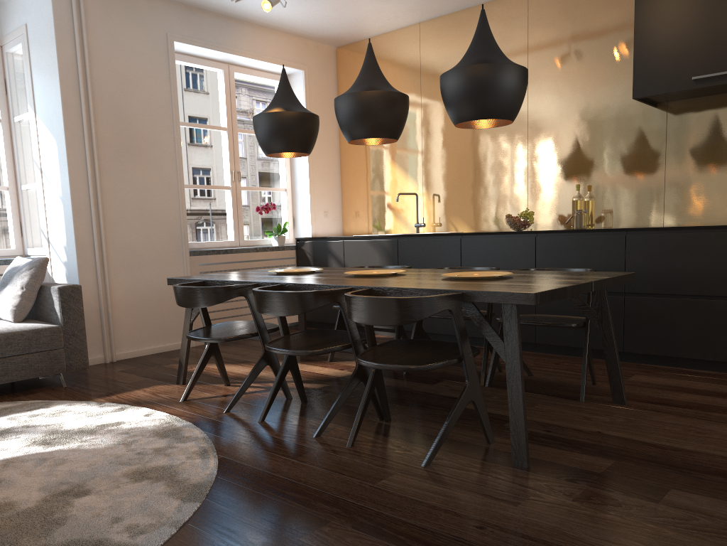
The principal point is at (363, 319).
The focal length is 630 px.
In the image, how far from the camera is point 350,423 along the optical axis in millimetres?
3067

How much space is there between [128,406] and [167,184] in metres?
2.28

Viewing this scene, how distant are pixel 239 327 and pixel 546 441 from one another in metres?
1.82

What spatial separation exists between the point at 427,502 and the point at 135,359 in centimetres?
341

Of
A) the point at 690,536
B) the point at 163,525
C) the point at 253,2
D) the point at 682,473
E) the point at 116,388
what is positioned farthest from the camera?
the point at 253,2

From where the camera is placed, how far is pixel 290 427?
3.03m

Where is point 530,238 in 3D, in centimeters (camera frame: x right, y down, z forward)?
(120, -59, 451)

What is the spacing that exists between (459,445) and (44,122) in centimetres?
395

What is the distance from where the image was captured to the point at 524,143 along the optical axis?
5197mm

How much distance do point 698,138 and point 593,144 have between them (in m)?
0.74

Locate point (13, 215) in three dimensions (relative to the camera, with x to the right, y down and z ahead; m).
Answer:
(-2.86, -0.85, 5.12)

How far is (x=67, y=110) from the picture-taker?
14.7 feet

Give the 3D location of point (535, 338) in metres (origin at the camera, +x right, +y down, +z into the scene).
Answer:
(1.26, 0.14, 4.60)

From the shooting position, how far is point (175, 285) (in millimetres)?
3415

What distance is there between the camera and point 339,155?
6.56 meters

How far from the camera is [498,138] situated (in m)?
5.34

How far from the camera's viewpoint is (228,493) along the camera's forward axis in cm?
228

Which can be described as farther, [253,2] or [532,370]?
[253,2]

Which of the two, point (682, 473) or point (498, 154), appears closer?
point (682, 473)

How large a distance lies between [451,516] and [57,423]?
2180mm

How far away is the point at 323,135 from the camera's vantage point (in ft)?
20.9

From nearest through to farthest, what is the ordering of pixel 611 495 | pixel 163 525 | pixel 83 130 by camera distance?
pixel 163 525, pixel 611 495, pixel 83 130

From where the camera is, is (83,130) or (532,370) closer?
(532,370)
